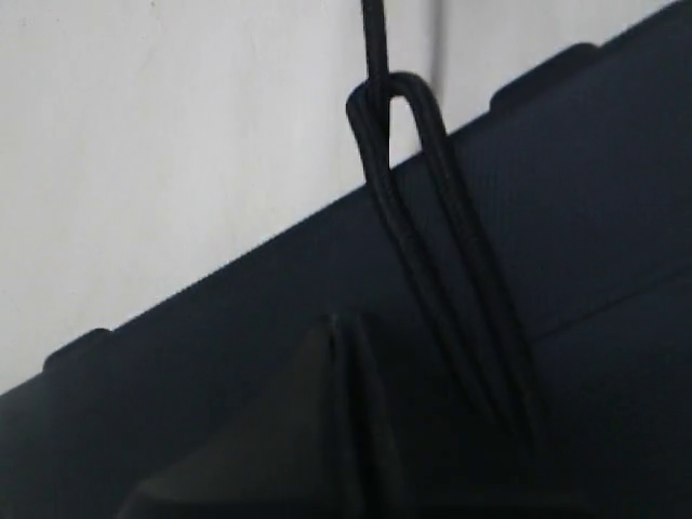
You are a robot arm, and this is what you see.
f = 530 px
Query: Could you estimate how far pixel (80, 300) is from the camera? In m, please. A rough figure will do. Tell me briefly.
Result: About 0.26 m.
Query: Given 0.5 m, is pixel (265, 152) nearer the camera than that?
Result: Yes.
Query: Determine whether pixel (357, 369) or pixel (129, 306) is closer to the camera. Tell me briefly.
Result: Should be pixel (357, 369).
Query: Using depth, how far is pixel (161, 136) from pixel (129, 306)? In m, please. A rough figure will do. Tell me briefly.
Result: 0.09 m
